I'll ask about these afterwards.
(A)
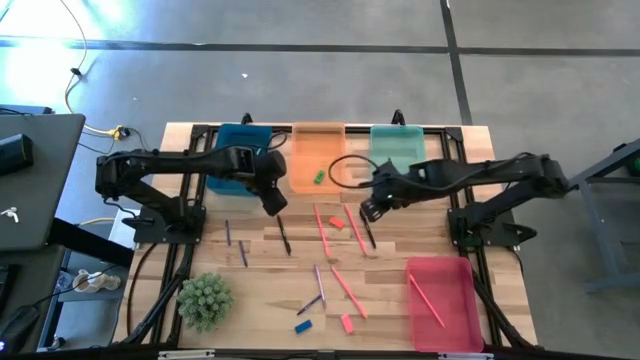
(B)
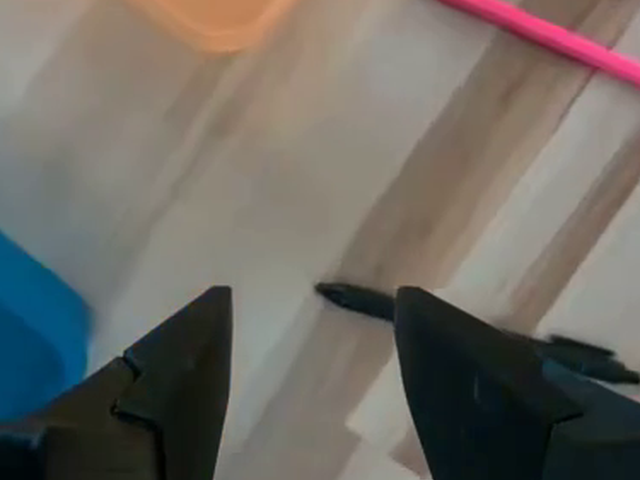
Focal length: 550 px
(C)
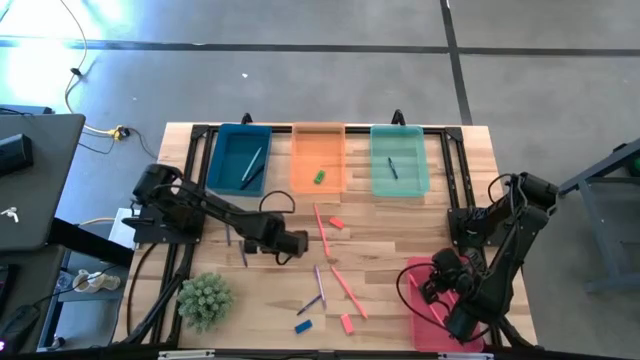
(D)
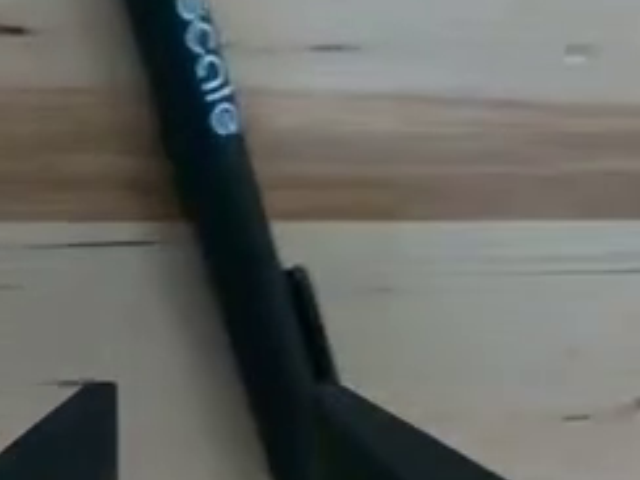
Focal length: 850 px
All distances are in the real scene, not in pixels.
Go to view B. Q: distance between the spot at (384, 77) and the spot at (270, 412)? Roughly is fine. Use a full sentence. Measured in 3D, the distance from the spot at (384, 77) to the spot at (270, 412) is 142 mm.
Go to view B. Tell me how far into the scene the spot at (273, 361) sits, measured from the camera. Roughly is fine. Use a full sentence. From where the picture was taken, the spot at (273, 361) is about 224 mm away.
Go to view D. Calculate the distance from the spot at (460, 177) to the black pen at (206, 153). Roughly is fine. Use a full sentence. Measured in 3D, the distance from the spot at (460, 177) to the black pen at (206, 153) is 41 mm.
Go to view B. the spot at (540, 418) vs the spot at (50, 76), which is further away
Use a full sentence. Depth comparison of the spot at (540, 418) and the spot at (50, 76): the farther is the spot at (50, 76).
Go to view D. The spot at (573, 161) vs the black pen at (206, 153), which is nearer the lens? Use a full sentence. Looking at the spot at (573, 161) and the black pen at (206, 153), what sits nearer the lens is the black pen at (206, 153).
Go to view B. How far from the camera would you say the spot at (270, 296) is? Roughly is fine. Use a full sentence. From where the picture was taken, the spot at (270, 296) is about 221 mm away.
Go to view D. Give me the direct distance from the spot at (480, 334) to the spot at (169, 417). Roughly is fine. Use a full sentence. Measured point to point, the spot at (480, 334) and the spot at (169, 417) are 50 mm apart.
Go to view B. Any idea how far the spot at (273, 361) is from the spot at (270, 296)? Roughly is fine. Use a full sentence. Measured in 3D, the distance from the spot at (273, 361) to the spot at (270, 296) is 27 mm.
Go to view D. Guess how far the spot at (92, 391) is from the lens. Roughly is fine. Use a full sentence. Measured from the camera, the spot at (92, 391) is 97 mm away.
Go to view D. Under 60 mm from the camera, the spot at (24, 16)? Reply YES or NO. NO
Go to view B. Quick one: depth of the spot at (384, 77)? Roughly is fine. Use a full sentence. The estimated depth of the spot at (384, 77) from the camera is 220 mm.
